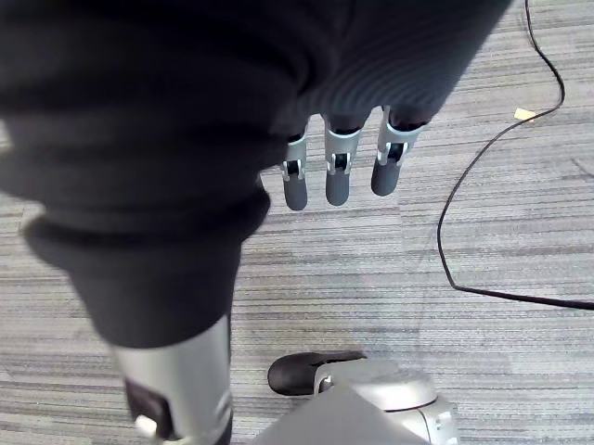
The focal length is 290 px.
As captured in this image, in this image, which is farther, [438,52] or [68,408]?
[68,408]

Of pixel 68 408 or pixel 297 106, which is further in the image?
pixel 68 408

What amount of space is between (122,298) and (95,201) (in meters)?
0.026

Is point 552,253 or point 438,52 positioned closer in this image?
point 438,52

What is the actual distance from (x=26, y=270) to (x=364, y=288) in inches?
29.82

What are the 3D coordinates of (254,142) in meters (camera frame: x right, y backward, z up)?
(-0.006, -0.065, 0.021)

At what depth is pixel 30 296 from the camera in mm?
660

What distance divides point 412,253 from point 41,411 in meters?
0.823

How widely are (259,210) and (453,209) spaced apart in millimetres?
611

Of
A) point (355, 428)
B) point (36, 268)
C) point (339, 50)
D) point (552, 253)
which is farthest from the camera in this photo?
point (36, 268)

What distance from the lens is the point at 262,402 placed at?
0.549 metres

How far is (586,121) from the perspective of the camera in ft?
1.903

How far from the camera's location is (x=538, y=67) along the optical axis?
0.617 m

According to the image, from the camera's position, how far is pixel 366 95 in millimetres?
80

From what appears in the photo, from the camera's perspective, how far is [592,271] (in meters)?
0.524

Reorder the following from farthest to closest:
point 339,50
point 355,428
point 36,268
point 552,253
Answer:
point 36,268, point 552,253, point 355,428, point 339,50

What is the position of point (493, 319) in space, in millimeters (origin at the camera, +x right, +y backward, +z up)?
(380, -532, -150)

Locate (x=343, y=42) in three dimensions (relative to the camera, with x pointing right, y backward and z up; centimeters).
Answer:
(1.3, -6.2, 4.1)

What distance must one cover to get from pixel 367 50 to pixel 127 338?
0.095 m

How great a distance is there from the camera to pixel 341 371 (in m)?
0.388

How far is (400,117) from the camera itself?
0.349ft

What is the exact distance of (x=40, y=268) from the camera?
670 millimetres

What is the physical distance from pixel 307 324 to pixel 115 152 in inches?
21.75
